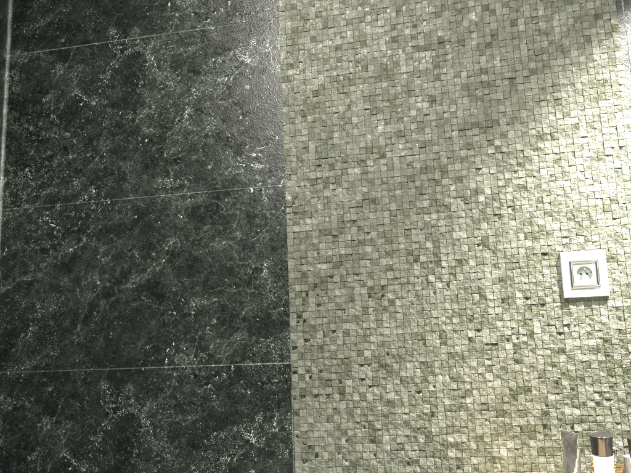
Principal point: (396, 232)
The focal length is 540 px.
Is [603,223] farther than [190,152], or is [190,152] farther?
[190,152]

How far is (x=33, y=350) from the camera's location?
5.80ft

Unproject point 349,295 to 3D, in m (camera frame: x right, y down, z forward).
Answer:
(-0.14, 0.19, 1.61)

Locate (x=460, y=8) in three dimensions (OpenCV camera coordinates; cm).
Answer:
(20, -69, 167)

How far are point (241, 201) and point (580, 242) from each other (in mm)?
1037

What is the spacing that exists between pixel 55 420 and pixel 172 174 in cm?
87

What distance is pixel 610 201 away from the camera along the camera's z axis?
60.0 inches

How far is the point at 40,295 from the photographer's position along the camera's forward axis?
1790 millimetres

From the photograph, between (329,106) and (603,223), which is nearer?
(603,223)

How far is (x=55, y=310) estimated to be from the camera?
177cm

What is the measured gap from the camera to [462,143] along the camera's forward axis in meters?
1.61

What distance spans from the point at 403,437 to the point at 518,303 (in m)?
0.50

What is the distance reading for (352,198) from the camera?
1.65m

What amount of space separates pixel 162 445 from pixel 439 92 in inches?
54.2

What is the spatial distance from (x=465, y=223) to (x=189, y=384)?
98 cm

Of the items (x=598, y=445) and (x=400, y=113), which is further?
(x=400, y=113)

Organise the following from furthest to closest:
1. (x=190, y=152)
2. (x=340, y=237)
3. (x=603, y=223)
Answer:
(x=190, y=152)
(x=340, y=237)
(x=603, y=223)

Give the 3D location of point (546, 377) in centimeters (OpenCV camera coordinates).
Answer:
(42, 40, 149)

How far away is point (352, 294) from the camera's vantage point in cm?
161

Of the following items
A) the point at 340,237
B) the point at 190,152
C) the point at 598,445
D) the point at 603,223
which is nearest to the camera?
the point at 598,445

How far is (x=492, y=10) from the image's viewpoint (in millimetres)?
1650

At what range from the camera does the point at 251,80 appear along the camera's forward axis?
69.3 inches

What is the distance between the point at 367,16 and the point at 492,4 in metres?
0.39
